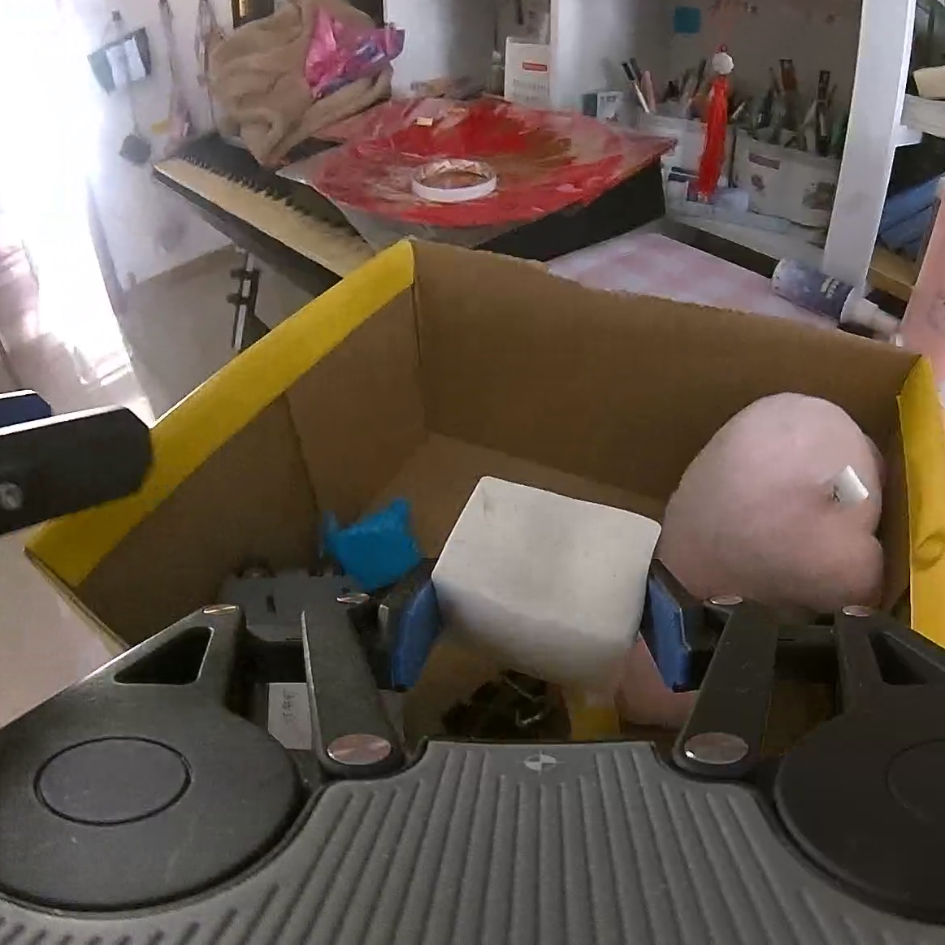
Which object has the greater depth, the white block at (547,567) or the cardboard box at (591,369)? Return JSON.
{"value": "cardboard box"}
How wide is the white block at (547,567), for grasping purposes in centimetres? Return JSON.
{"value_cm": 4.5}
